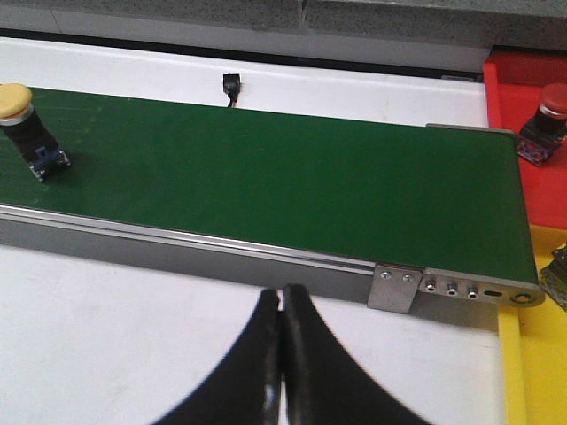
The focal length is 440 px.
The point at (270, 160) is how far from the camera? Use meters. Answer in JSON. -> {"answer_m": 0.380}
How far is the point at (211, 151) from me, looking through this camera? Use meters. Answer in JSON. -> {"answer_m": 0.390}
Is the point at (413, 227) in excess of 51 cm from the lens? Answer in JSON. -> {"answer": false}
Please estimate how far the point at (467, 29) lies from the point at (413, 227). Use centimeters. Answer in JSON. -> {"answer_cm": 27.9}
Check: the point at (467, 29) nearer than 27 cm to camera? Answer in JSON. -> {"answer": false}
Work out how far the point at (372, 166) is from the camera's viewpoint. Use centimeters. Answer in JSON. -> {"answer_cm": 36.9}
